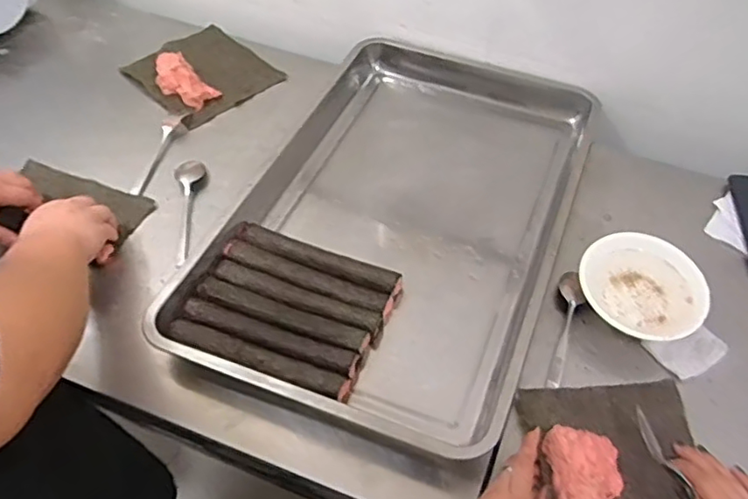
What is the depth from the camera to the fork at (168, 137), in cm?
81.7
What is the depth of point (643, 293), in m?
0.676
